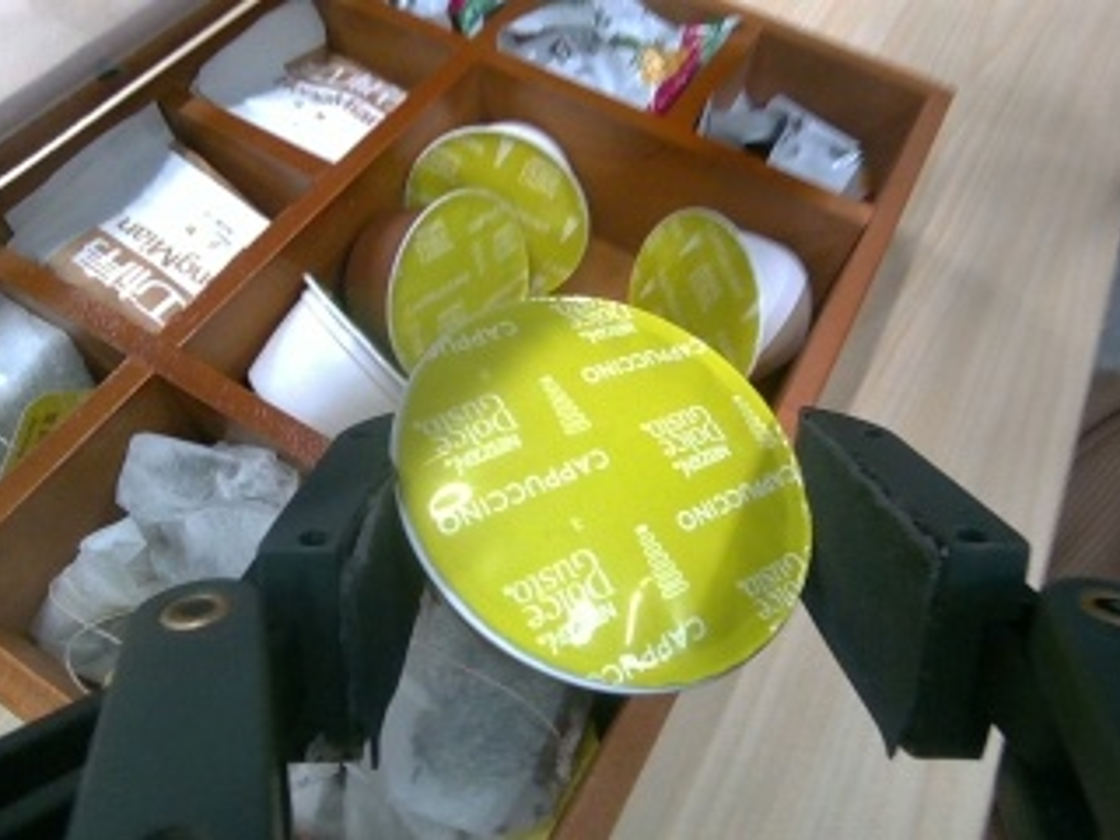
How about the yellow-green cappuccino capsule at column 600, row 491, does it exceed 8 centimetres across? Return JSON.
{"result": false}
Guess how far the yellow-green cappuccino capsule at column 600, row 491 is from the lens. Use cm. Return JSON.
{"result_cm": 8.7}
